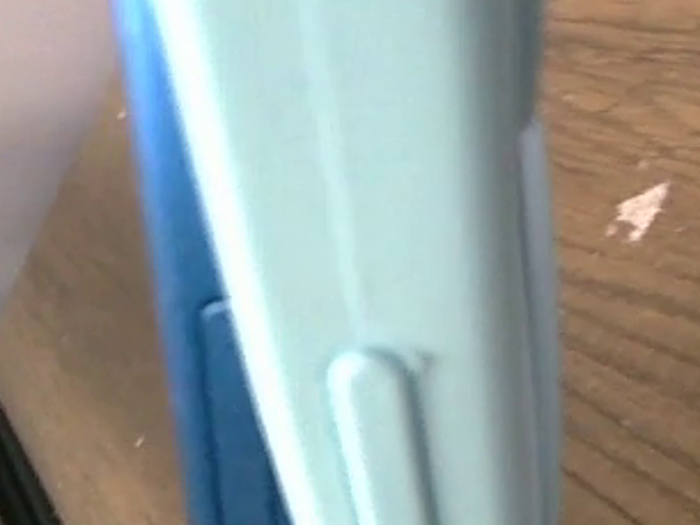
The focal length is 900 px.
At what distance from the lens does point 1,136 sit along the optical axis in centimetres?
71.3

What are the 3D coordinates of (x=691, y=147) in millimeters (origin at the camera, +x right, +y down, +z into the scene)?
(99, -34, 254)

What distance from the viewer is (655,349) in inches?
9.36

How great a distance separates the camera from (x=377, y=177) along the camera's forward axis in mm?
35

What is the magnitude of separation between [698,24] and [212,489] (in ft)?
0.862

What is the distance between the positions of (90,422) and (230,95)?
0.497 m

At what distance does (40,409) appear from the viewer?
0.568 meters

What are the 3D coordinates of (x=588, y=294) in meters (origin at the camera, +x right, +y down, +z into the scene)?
(0.072, 0.009, 0.264)

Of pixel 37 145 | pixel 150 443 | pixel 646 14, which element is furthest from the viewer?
pixel 37 145

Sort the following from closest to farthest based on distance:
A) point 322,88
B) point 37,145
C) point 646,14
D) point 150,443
point 322,88, point 646,14, point 150,443, point 37,145

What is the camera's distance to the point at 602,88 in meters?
0.293

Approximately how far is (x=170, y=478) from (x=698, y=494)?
270mm

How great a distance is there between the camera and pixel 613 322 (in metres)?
0.253

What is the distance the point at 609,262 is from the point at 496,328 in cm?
23.6

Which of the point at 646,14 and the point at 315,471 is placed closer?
the point at 315,471

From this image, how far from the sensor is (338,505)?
0.042 m

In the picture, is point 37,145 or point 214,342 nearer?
point 214,342

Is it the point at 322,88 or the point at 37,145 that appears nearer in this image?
the point at 322,88

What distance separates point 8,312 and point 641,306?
0.535 m

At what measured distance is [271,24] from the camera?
0.034 m

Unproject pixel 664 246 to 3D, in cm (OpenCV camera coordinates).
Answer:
(9.0, -0.5, 24.9)

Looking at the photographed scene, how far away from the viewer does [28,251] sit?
74.6 cm
